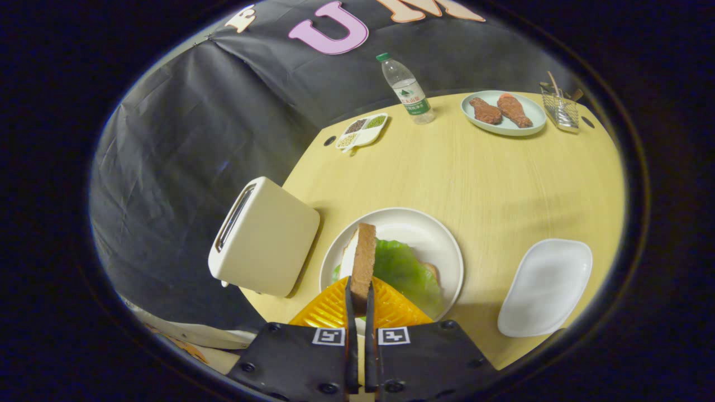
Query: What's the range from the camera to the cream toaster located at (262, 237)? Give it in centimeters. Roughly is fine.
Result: I'd say 27cm.
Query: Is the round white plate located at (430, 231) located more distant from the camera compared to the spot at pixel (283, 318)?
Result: nope
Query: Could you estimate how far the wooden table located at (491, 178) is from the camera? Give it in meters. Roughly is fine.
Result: Its depth is about 0.23m.
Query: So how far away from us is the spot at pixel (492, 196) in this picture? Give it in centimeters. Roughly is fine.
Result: Estimated at 21cm.
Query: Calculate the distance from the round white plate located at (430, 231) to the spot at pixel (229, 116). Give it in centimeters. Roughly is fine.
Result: Around 95cm, point to point.
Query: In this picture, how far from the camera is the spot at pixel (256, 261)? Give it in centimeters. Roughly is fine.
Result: The depth is 26cm.
